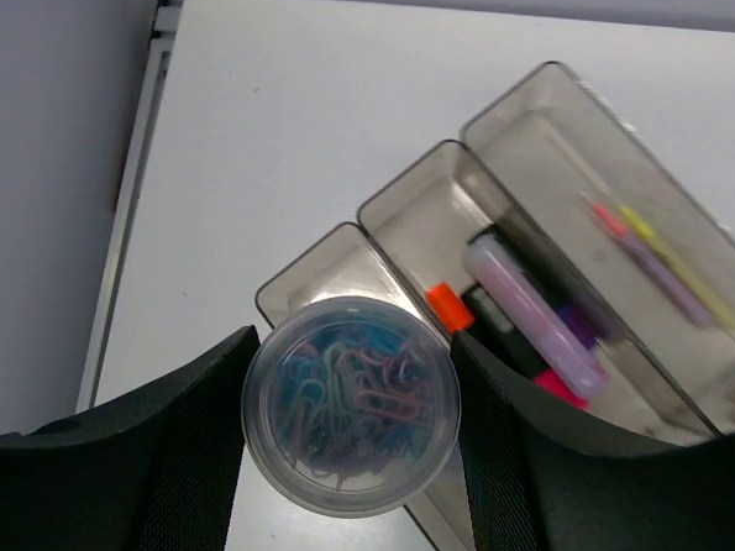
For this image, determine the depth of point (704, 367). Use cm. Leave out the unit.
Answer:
30.5
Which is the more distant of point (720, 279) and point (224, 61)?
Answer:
point (224, 61)
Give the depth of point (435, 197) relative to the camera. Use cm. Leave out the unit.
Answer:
34.2
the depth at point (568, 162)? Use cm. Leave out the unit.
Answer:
33.4
